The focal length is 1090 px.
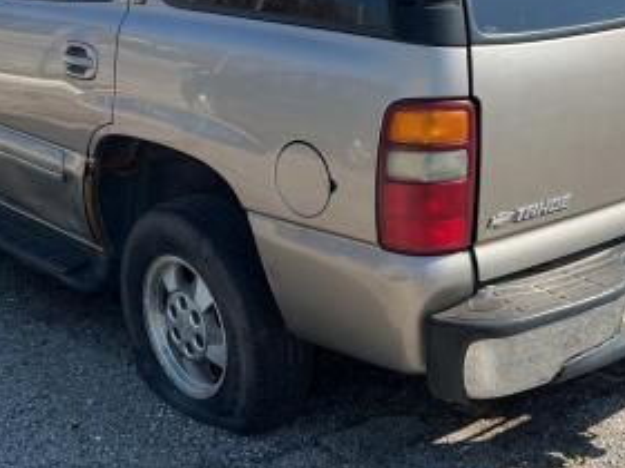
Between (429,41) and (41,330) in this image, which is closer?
(429,41)

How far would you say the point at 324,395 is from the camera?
12.5 feet

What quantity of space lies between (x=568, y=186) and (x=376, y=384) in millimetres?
1242

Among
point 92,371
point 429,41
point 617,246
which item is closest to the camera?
point 429,41

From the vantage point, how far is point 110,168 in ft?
12.2

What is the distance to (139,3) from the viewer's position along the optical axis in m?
3.44

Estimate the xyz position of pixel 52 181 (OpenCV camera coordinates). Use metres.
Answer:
(-0.95, -0.19, 3.98)

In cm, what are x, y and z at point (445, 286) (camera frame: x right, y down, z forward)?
(33, 13, 276)

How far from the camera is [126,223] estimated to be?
391cm

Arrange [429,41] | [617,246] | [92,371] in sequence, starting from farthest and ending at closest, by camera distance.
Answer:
[92,371]
[617,246]
[429,41]

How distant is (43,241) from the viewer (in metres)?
4.22

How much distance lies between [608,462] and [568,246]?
87 cm

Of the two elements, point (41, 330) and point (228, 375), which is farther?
point (41, 330)

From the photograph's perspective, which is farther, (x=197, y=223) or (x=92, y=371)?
(x=92, y=371)

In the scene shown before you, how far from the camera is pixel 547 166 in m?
2.86

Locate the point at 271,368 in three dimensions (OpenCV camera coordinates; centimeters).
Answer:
(-13, 41, 333)

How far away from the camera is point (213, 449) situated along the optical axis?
3472mm

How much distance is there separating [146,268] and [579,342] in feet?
4.78

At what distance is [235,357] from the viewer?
334cm

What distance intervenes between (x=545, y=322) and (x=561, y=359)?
0.50ft

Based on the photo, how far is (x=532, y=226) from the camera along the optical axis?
2.90m

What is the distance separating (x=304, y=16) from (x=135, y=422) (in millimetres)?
1509

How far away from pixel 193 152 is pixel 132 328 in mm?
835
